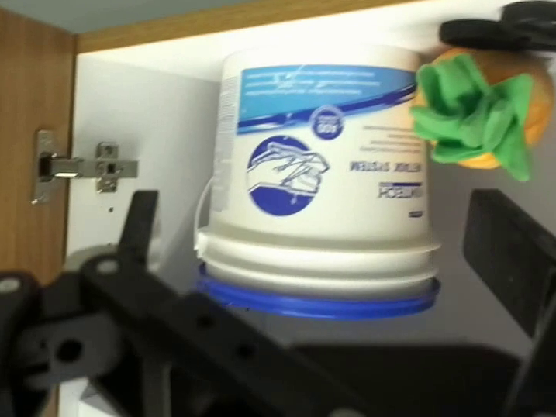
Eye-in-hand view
If someone at the camera is told to take the leftmost of the two, which do they pick, the pineapple plush toy or the metal hinge?
The metal hinge
Looking at a transparency of this image from the side where it reads correctly, is the pineapple plush toy to the left or right?
Right
For which would a laser rangefinder at the camera measure a longer light flight time: the pineapple plush toy or the metal hinge?
The metal hinge
If the pineapple plush toy and the metal hinge were towed in a line straight toward the camera, would the metal hinge be in front?
No
